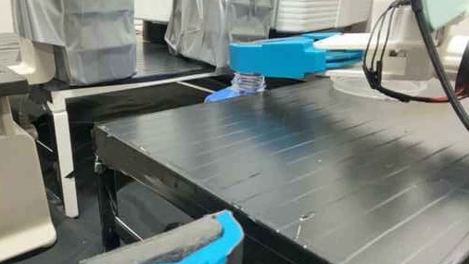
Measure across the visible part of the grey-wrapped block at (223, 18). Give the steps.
Real size ≈ 13.7 cm
Endpoints: (172, 13), (270, 23)
Size in pixels = sqrt((270 - 172)^2 + (23 - 13)^2) = 99 px
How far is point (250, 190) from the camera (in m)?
0.23
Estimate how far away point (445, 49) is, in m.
0.27
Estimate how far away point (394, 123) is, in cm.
33.0
